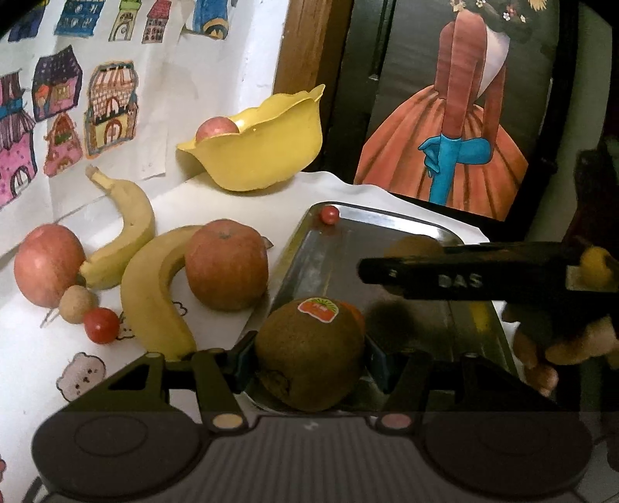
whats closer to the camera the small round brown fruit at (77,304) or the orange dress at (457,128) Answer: small round brown fruit
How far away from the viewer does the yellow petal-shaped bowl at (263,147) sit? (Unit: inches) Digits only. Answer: 12.1
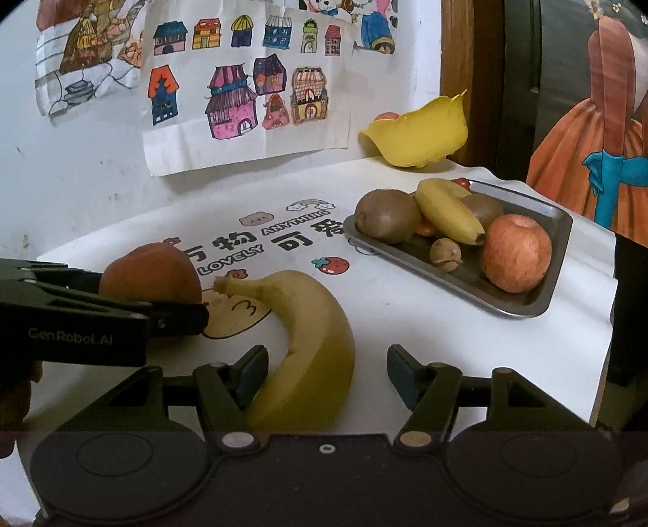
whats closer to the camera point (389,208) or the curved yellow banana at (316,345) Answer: curved yellow banana at (316,345)
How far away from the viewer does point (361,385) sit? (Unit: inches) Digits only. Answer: 6.2
